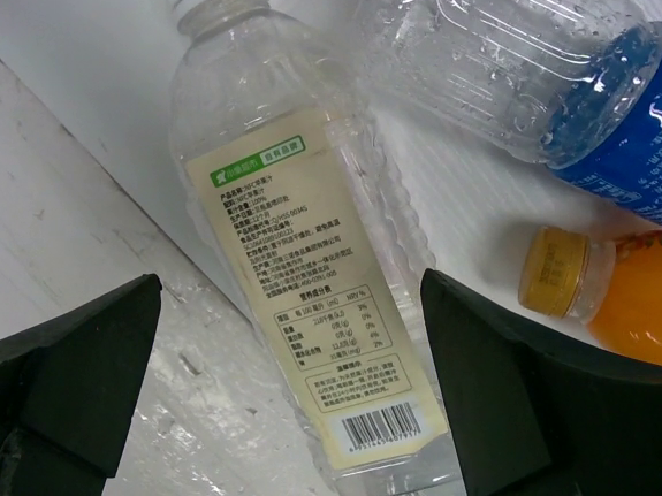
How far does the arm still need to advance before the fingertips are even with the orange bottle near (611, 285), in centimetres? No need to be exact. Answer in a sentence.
Projected onto the approach axis, the distance from the fingertips to the orange bottle near (611, 285) comes to 2 centimetres.
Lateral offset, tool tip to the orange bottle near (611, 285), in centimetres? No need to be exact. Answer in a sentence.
The horizontal offset in the image from the tool tip to the orange bottle near (611, 285) is 13 centimetres to the right.
